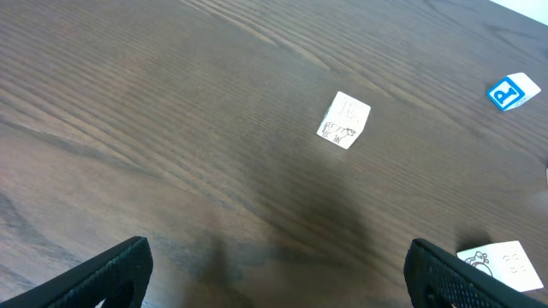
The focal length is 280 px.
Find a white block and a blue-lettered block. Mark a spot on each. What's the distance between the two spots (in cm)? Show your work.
White block: at (343, 123), depth ≈ 21.7 cm
Blue-lettered block: at (515, 90), depth ≈ 30.0 cm
Difference in the image plane ≈ 21.3 cm
Depth difference = 30.0 - 21.7 = 8.3 cm
Distance = √(difference in the image plane² + depth difference²) = √(21.3² + 8.3²) = 22.9 cm
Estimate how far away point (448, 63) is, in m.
0.34
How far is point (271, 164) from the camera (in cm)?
21.7
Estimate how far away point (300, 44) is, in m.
0.30
